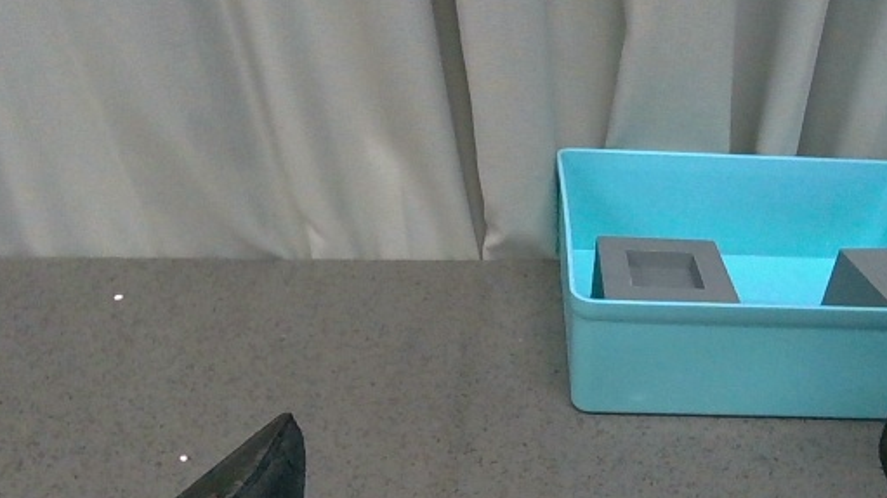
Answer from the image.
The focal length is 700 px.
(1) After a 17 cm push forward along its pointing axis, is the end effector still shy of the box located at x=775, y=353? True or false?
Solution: true
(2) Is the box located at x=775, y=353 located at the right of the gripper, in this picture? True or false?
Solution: true
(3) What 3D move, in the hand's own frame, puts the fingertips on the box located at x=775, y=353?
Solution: 15.4 cm to the right, 18.1 cm down, 28.7 cm forward
